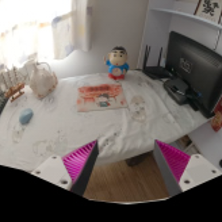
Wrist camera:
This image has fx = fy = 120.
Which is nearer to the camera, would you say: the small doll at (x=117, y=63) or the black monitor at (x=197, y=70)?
black monitor
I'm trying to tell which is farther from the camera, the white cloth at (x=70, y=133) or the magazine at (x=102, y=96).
magazine
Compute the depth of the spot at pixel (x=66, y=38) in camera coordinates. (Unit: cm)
66.5
